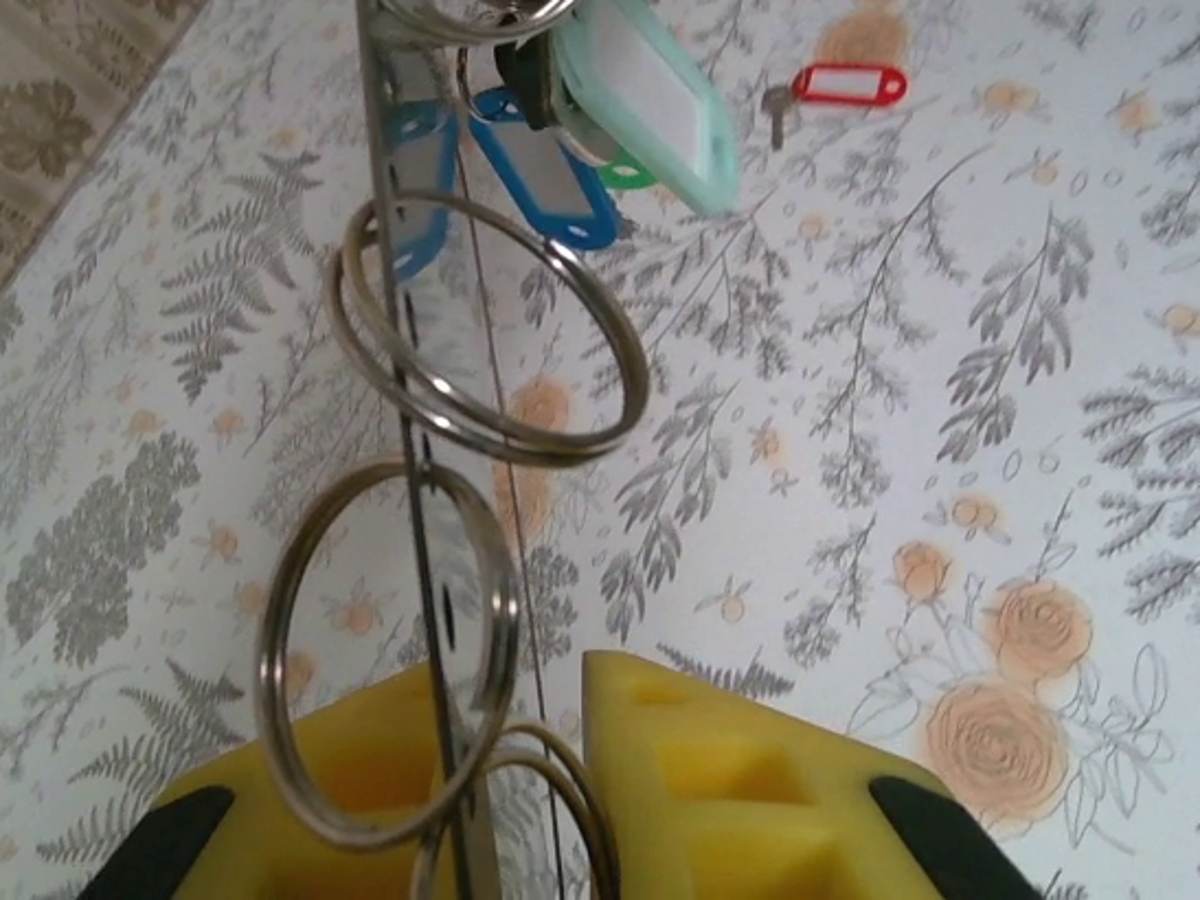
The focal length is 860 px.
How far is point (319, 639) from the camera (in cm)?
36.8
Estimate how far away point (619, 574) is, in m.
0.33
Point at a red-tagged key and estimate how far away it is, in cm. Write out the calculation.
Position in the image: (825, 82)
Endpoints: (793, 85), (907, 85)
Apparent span = 907 − 793 = 114 px
Physical span ≈ 4.8 cm
Depth = focal length × physical span ÷ apparent span = 860 × 4.8 ÷ 114 = 36.2 cm
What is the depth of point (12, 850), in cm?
38.2
